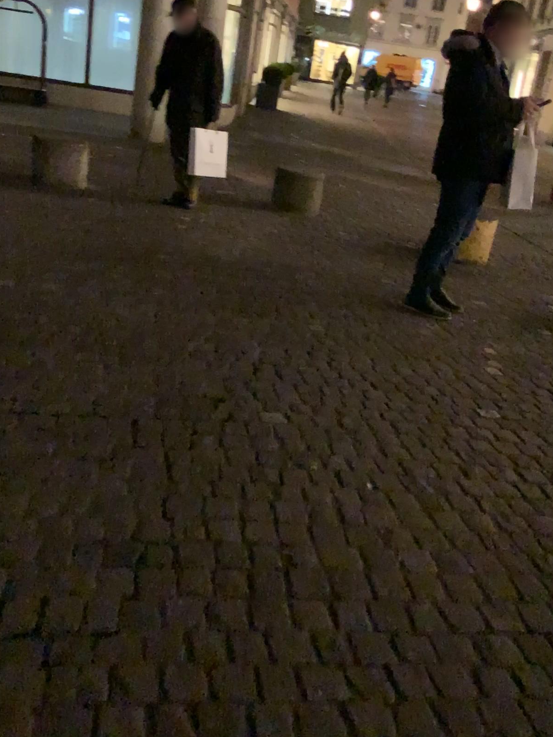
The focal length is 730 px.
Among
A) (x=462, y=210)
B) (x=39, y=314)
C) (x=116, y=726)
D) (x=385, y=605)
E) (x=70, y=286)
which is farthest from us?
(x=462, y=210)

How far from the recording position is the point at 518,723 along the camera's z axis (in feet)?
5.28

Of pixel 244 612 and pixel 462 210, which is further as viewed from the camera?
pixel 462 210

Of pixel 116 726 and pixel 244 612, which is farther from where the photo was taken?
pixel 244 612

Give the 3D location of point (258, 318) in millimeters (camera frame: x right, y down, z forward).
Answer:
(-99, -272, 3913)

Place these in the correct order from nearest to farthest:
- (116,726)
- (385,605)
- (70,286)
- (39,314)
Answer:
(116,726) < (385,605) < (39,314) < (70,286)

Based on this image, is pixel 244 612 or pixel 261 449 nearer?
pixel 244 612

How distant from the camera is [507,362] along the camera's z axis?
3870mm

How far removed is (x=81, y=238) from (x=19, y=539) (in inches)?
131

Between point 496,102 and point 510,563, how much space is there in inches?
109

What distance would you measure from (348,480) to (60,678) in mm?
1183

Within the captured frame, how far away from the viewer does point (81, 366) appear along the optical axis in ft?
9.84

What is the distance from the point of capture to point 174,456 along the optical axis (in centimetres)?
243

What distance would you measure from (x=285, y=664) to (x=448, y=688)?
369 mm

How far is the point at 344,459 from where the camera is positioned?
102 inches

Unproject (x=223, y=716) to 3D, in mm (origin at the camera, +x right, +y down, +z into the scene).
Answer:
(-106, 696, 1501)

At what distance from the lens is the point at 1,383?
2729 mm

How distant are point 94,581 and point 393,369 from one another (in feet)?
6.70

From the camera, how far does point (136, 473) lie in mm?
2293

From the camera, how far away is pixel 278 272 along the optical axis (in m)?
4.79

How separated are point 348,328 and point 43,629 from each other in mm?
2625

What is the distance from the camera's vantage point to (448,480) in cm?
257

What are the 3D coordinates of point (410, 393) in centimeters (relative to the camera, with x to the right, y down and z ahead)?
(60, 11, 327)
